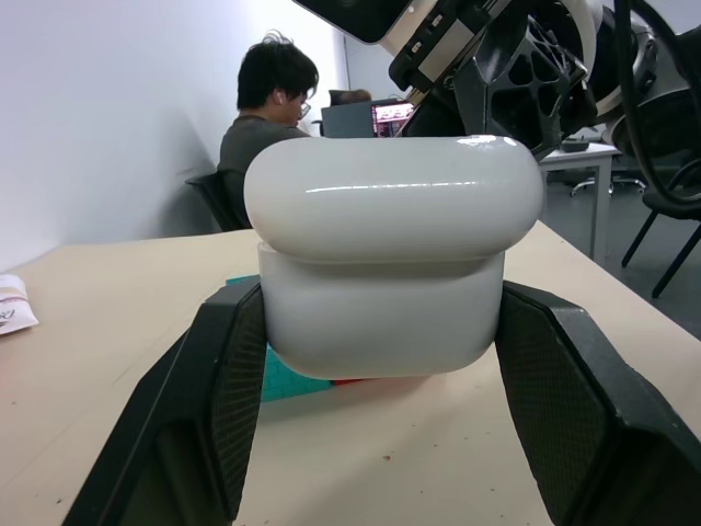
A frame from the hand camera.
### Please estimate how far the surface at (311,170) lies from the surface at (512,382).
(A) 4 cm
(B) 6 cm
(B)

### depth of the surface at (595,498)
(A) 10 cm
(B) 6 cm
(B)

### i need the depth for the surface at (199,345)
(A) 4 cm
(B) 7 cm
(B)

### how far away is the white case at (383,285) from the camera in this shot
(A) 8 cm
(B) 75 cm
(C) 17 cm
(D) 36 cm
(A)

### In terms of distance to the camera, which is greater: the surface at (229,329) or the surface at (378,487)?
(A) the surface at (229,329)
(B) the surface at (378,487)
(B)

### Please give distance of the white case at (383,285) from the surface at (229,329).
(A) 3 cm
(B) 6 cm
(A)

### How far from the surface at (595,498) is the surface at (199,345)?
(A) 6 cm
(B) 14 cm
(A)

### Distance of the surface at (512,382) from camera < 14 cm?
(A) No
(B) Yes
(B)

